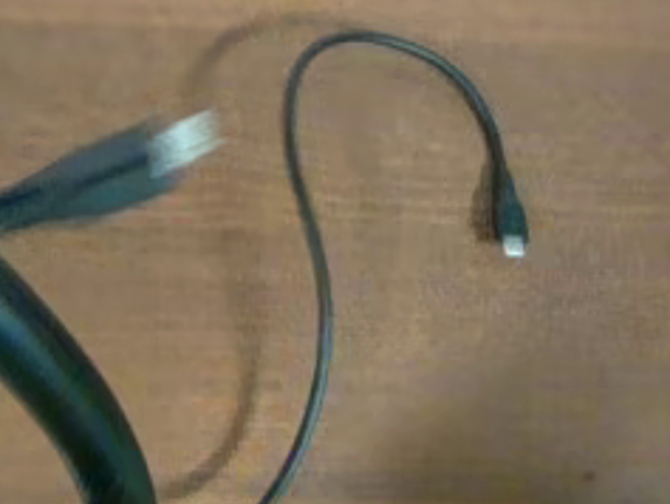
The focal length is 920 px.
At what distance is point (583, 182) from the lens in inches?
20.21

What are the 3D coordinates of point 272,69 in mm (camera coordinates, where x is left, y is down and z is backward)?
(33, -94, -476)

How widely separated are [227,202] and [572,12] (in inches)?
9.06

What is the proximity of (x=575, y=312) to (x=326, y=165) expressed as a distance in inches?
5.67

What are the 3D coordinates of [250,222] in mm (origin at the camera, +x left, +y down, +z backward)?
(43, -14, -451)

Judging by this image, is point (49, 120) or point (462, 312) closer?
point (49, 120)

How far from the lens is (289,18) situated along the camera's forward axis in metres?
0.49

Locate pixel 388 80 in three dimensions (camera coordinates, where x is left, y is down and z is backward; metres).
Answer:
(-0.026, -0.090, -0.495)

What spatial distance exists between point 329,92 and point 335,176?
0.05 m

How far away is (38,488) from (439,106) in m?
0.28

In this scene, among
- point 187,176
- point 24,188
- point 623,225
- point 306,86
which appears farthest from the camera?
point 623,225

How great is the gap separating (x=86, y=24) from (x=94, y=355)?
0.555 feet

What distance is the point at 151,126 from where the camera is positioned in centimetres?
44.7

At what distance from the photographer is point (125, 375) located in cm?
41.3

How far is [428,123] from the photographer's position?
0.49 metres

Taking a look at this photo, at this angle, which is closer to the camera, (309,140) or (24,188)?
(24,188)

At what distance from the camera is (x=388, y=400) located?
0.45 meters

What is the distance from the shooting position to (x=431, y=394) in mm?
456

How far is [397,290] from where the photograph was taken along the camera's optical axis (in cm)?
46.5

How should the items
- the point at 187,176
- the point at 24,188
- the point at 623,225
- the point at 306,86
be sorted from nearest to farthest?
the point at 24,188 → the point at 187,176 → the point at 306,86 → the point at 623,225

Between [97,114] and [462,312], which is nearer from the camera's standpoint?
[97,114]

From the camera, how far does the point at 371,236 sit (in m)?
0.47

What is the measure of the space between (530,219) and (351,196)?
0.309 feet
